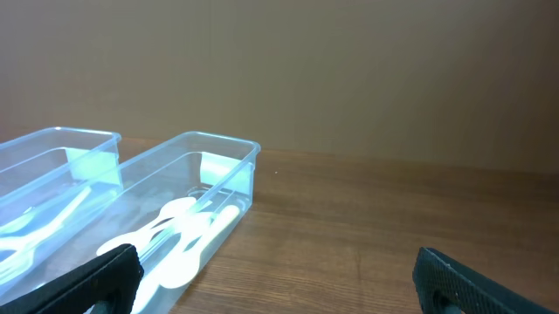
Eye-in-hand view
<question>Give the straight-line distance between the white plastic spoon @ (x=181, y=266) and the tool tip. Use a full sentence.</question>
<answer>The distance from the fingertips to the white plastic spoon @ (x=181, y=266) is 9.1 inches.</answer>
